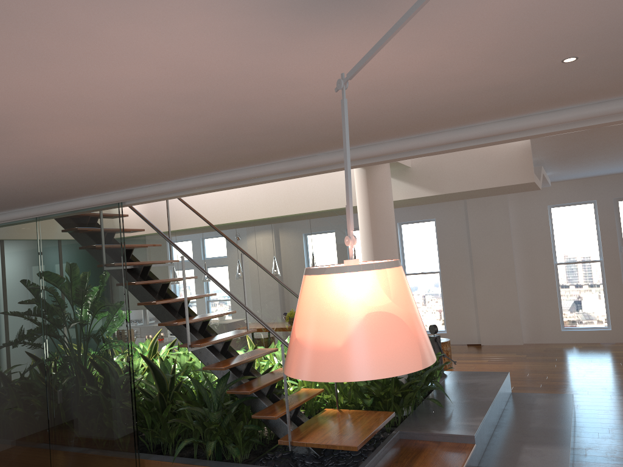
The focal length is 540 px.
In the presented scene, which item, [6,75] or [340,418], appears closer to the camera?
[6,75]

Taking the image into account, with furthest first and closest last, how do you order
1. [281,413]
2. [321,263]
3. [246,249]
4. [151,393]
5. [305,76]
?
[246,249] → [321,263] → [151,393] → [281,413] → [305,76]

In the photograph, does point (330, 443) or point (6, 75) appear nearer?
point (6, 75)

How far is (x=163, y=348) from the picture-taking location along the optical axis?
6377mm

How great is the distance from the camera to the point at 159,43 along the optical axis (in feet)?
4.84

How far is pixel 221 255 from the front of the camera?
6603 mm

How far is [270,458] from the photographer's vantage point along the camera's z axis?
3.90 metres

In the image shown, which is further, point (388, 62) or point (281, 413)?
point (281, 413)

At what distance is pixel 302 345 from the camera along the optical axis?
118cm

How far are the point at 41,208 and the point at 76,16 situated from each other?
3.37 meters

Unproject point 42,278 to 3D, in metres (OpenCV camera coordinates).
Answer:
(-2.19, 0.37, 4.38)

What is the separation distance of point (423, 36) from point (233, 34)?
1.83 feet

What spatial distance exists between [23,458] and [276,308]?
2845mm

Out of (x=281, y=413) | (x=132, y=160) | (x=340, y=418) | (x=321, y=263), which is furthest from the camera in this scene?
(x=321, y=263)

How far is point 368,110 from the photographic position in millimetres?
2328

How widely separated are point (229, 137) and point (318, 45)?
110 centimetres

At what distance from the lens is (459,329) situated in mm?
9830

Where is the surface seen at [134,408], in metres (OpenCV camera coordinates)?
(-1.31, 1.29, 3.97)

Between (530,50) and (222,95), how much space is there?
1063 millimetres

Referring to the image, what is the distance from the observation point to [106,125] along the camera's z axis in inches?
87.1

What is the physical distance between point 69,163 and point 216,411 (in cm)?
202

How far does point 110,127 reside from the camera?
224cm

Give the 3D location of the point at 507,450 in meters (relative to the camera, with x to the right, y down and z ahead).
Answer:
(1.50, 1.66, 4.12)
